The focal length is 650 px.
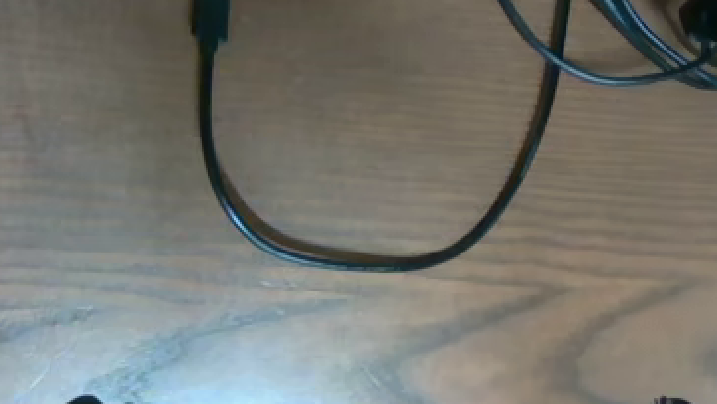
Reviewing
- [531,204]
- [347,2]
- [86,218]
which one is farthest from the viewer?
[531,204]

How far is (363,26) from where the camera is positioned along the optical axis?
30.0 cm

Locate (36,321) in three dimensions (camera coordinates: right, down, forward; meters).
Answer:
(-0.128, 0.048, 0.260)

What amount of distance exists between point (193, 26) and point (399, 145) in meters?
0.105

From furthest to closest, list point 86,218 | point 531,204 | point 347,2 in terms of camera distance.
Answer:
point 531,204 → point 347,2 → point 86,218

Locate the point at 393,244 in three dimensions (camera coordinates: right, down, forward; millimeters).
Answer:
(17, 20, 301)

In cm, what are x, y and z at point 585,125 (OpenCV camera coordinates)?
(11.8, -4.0, 33.0)

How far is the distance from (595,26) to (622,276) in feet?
0.434

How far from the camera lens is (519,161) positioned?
1.050ft

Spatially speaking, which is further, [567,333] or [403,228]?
[567,333]

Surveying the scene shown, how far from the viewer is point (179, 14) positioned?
278mm

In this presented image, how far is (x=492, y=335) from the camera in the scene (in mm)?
313

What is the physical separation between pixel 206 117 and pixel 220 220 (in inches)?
1.76

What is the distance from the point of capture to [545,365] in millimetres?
320

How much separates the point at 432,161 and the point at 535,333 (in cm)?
10.2

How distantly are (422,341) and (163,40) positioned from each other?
0.584 feet

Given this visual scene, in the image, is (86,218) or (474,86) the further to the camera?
(474,86)

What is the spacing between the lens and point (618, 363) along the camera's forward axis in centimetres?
33.2

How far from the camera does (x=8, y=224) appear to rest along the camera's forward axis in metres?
0.259

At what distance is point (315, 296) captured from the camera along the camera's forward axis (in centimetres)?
29.1

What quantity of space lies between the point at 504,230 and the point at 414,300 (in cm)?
5.7

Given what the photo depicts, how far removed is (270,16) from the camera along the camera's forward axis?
0.289 metres

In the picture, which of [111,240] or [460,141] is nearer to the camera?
[111,240]
